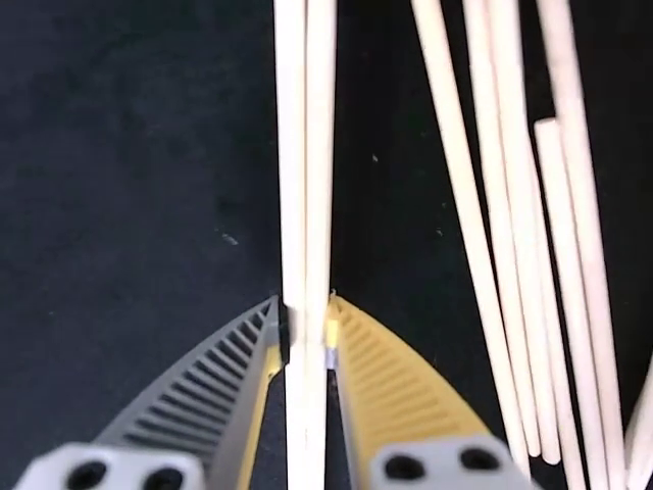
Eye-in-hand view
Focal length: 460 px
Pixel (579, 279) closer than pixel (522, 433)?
yes

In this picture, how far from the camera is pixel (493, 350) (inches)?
5.7

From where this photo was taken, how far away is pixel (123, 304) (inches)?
5.7

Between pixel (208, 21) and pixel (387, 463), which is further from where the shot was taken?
pixel (208, 21)

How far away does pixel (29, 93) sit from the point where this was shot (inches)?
4.7

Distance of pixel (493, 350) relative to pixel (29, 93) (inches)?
5.9

